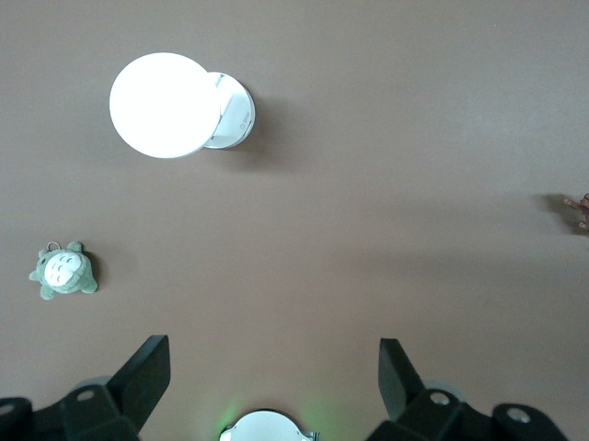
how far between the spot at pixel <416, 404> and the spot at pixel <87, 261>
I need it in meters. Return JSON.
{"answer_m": 0.685}
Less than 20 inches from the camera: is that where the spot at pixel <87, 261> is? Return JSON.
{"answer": false}
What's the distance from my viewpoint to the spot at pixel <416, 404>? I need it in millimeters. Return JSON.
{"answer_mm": 104}
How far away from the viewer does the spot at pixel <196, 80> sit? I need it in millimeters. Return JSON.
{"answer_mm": 384}
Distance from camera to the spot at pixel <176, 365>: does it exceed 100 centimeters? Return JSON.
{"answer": false}
